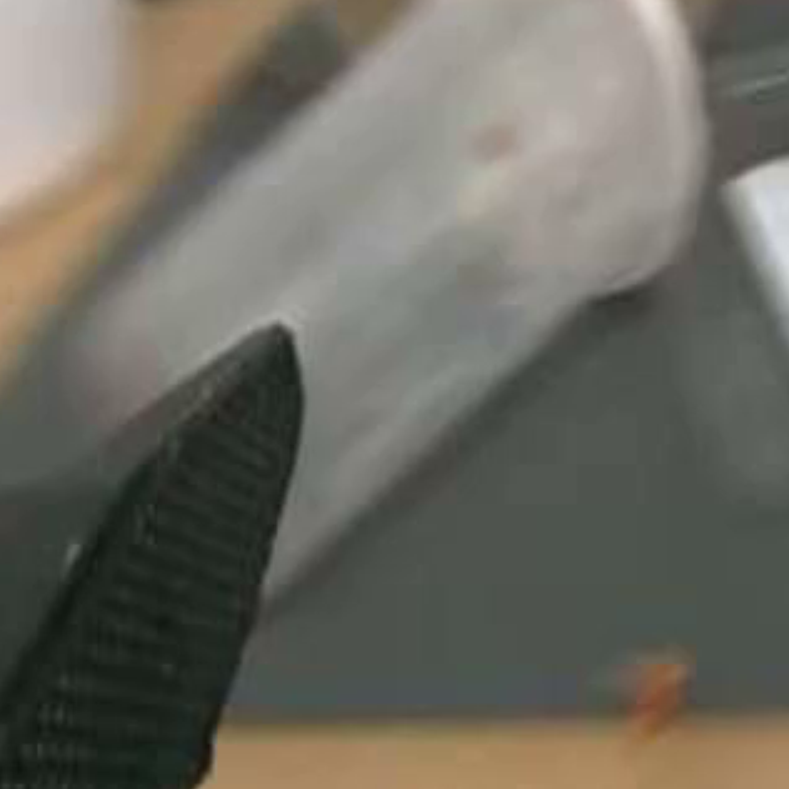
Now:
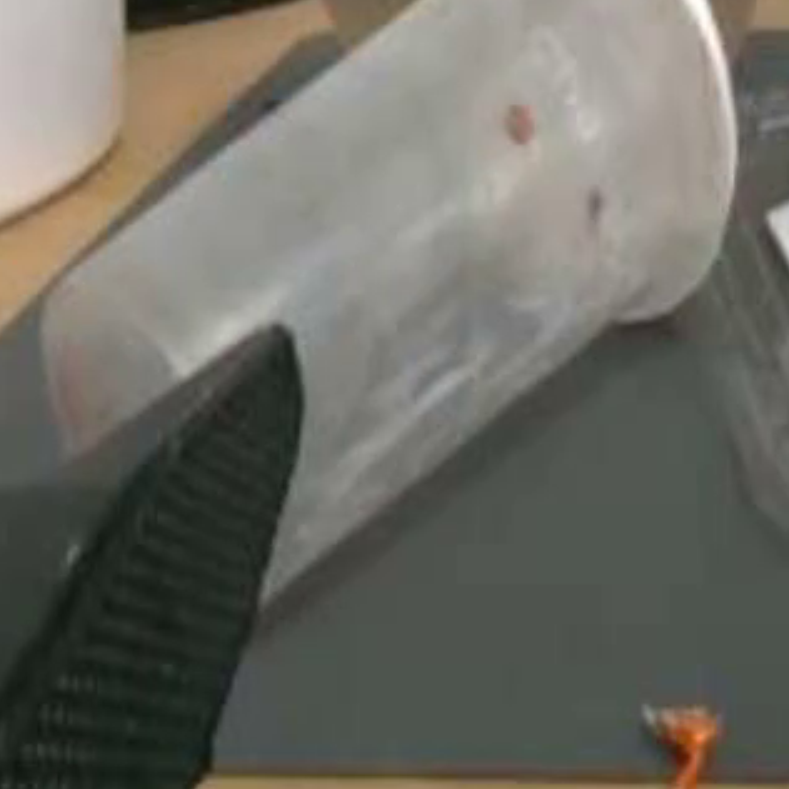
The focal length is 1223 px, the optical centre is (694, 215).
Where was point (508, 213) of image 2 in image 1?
[489, 221]
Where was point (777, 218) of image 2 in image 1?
[744, 184]
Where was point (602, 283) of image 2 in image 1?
[575, 277]
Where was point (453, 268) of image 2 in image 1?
[444, 276]
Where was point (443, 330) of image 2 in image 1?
[437, 331]
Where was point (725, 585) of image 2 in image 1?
[689, 545]
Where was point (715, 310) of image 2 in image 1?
[685, 279]
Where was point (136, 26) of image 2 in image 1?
out of view
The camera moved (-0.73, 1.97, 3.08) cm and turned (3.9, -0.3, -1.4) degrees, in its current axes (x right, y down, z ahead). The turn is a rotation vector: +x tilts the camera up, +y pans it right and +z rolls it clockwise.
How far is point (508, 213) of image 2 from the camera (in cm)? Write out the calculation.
Match in image 1: (489, 221)
Lens distortion: small
With the camera's turn undone = (489, 221) rotated by (-3.9, 0.3, 1.4) degrees = (494, 299)
Parallax in y = 299 - 213 = 86 px
Pixels from centre = 299 - 215 = 84 px
Depth = (focal length × move down - pixels from centre × move ahead) / parallax = (1223 × 1.97 - 84 × 3.08) / 86 = (2409.31 - 258.72) / 86 = 2150.59 / 86 = 25.0 cm
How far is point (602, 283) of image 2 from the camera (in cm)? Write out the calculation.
Match in image 1: (575, 277)
Lens distortion: small, but non-square pixels can throw off triangulation
Depth by eye ≈ 27.7 cm
